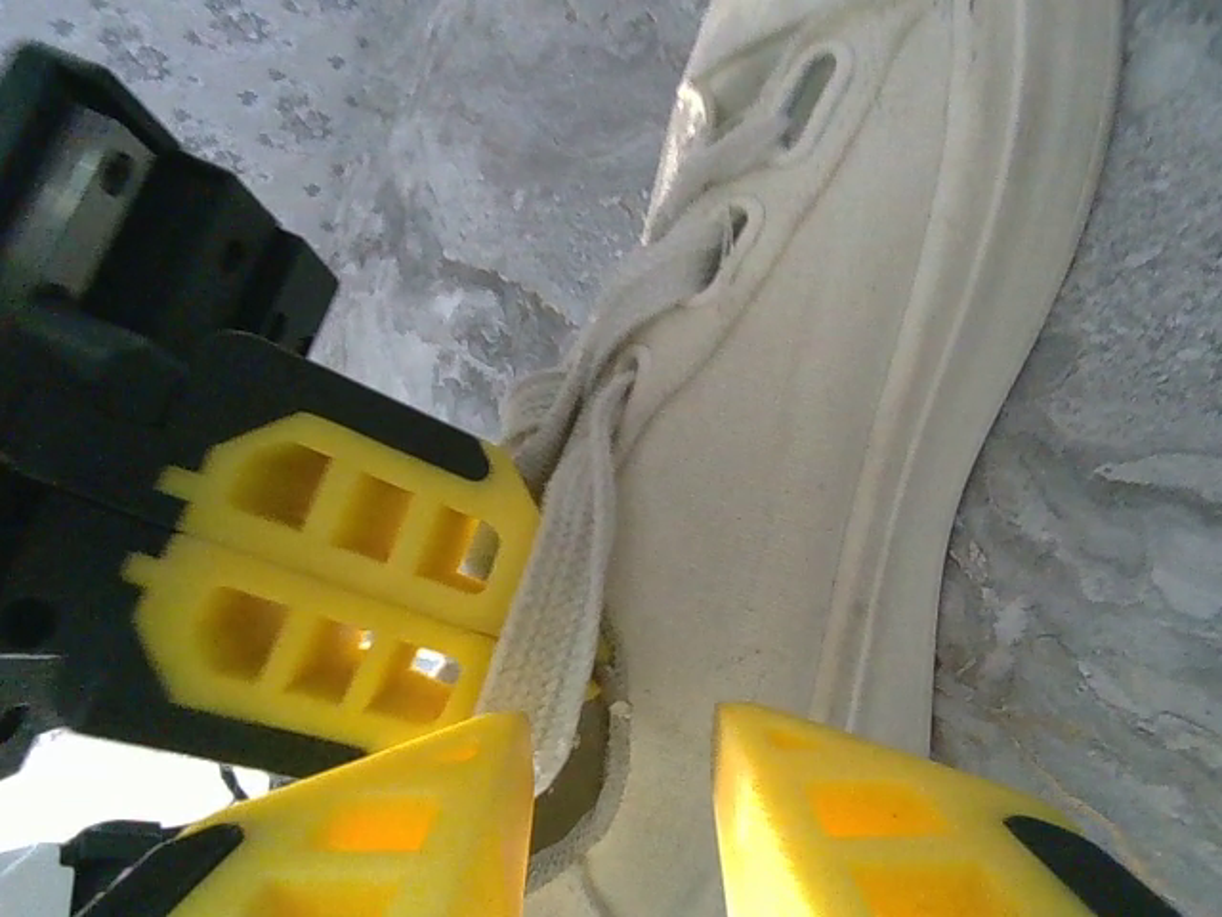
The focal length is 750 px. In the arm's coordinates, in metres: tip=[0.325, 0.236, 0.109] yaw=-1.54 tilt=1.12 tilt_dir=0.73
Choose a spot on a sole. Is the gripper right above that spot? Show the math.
Sole: at (1028, 119)
Where the gripper would land: (1000, 720)
Offset right in the picture ≈ 0.041 m
Offset up in the picture ≈ 0.097 m
Picture right, in the arm's axes = (cos(yaw), sin(yaw)) = (cos(-1.54), sin(-1.54)) = (0.031, -1.000)
Picture up, in the arm's axes = (-sin(yaw), cos(yaw)) = (1.000, 0.031)
Move = offset right · picture right + offset up · picture up = 0.041 · (0.031, -1.000) + 0.097 · (1.000, 0.031) = (0.098, -0.038) m
Goal = tip + move = (0.325, 0.236) + (0.098, -0.038) = (0.423, 0.198) m
Length of the move = √(0.098² + (-0.038)²) = 0.105 m
Lined up (within 0.02 m)? 0.105 ≥ 0.02, so no
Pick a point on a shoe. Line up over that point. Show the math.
Shoe: at (749, 447)
Where the gripper would land: (1000, 720)
Offset right in the picture ≈ -0.003 m
Offset up in the picture ≈ 0.046 m
Picture right, in the arm's axes = (cos(yaw), sin(yaw)) = (cos(-1.54), sin(-1.54)) = (0.031, -1.000)
Picture up, in the arm's axes = (-sin(yaw), cos(yaw)) = (1.000, 0.031)
Move = offset right · picture right + offset up · picture up = -0.003 · (0.031, -1.000) + 0.046 · (1.000, 0.031) = (0.046, 0.004) m
Goal = tip + move = (0.325, 0.236) + (0.046, 0.004) = (0.371, 0.240) m
Length of the move = √(0.046² + 0.004²) = 0.046 m
Lined up already (within 0.02 m)? 0.046 ≥ 0.02, so no
